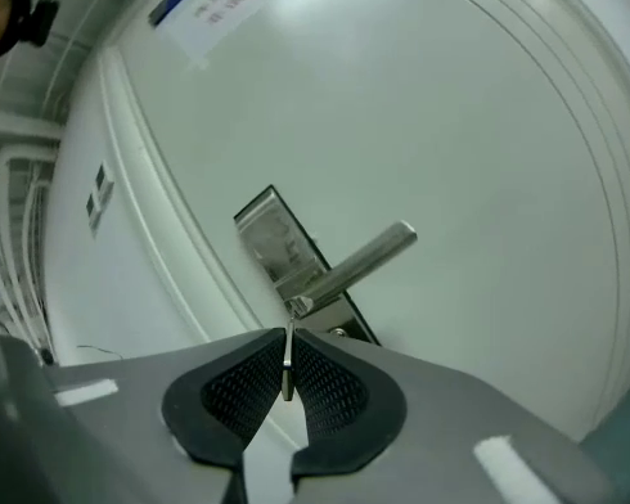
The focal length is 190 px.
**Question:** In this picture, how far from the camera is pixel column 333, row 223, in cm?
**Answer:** About 21.1 cm.

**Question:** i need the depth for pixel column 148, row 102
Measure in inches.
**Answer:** About 9.2 in.

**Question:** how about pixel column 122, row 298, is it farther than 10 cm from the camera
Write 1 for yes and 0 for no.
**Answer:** 1

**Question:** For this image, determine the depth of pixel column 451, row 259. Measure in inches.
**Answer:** About 7.6 in.

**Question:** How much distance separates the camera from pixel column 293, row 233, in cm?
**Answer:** About 21.1 cm.

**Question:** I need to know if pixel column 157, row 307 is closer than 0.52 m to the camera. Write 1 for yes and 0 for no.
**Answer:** 1

